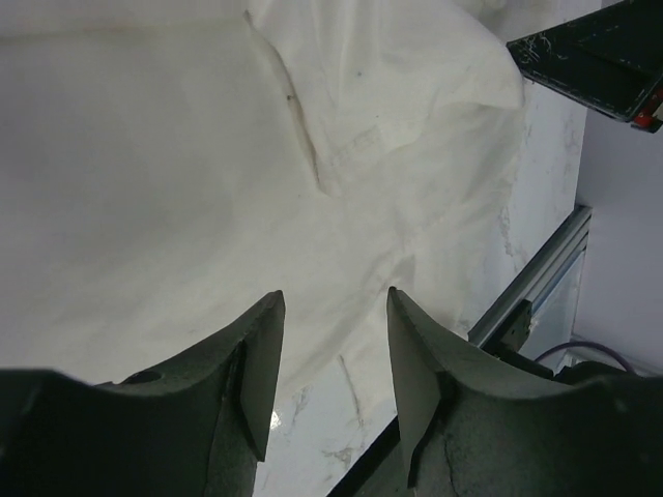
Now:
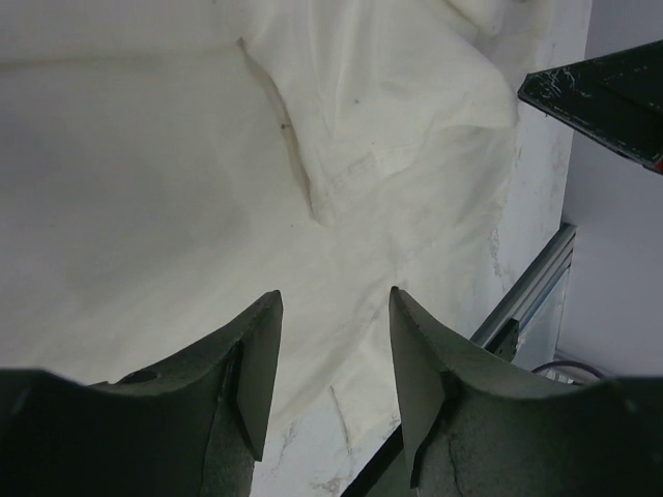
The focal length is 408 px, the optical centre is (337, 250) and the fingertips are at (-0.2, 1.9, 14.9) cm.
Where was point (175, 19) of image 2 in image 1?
out of view
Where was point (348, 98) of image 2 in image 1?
[351, 71]
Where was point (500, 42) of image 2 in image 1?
[507, 16]
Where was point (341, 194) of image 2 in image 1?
[347, 166]
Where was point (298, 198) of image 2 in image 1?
[305, 168]
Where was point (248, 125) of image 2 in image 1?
[255, 96]
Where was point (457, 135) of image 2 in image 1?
[463, 111]
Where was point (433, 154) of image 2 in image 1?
[439, 129]
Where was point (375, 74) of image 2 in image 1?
[377, 46]
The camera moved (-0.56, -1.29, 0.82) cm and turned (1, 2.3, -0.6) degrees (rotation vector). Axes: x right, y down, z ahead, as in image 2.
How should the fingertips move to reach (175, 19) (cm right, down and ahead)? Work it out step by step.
Same point in image 1: out of view, so can't triangulate
Depth ~ 13.6 cm
Right of the camera = (x - centre x) * depth / focal length = (175 - 337) * 13.6 / 408 = -5.4 cm
Down from the camera = (y - centre y) * depth / focal length = (19 - 250) * 13.6 / 408 = -7.7 cm
Offset = (right, down, depth) - fingertips = (-5.4, -7.7, 13.6) - (-0.2, 1.9, 14.9) = (-5.2, -9.6, -1.3) cm
If I closed now, would that point be between the fingertips? no
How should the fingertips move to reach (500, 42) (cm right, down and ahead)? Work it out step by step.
Same point in image 1: (507, 16)
Lens distortion: small, but the parallax is too slight for a reliable depth
Depth ~ 29.3 cm
Right of the camera ~ 11.9 cm
Down from the camera ~ -15.1 cm
Offset = (right, down, depth) - fingertips = (11.9, -15.1, 29.3) - (-0.2, 1.9, 14.9) = (12.1, -17.0, 14.4) cm
If I closed now, would that point be between the fingertips? no
